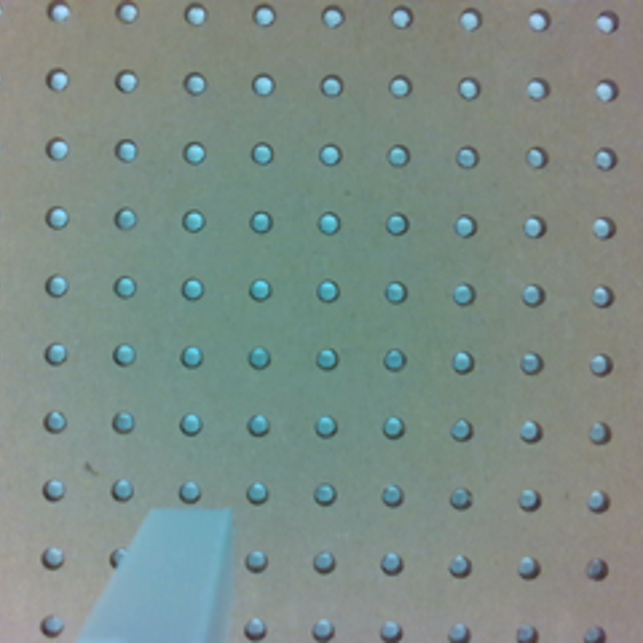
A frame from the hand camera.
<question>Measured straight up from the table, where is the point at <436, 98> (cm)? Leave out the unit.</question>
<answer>0.0</answer>
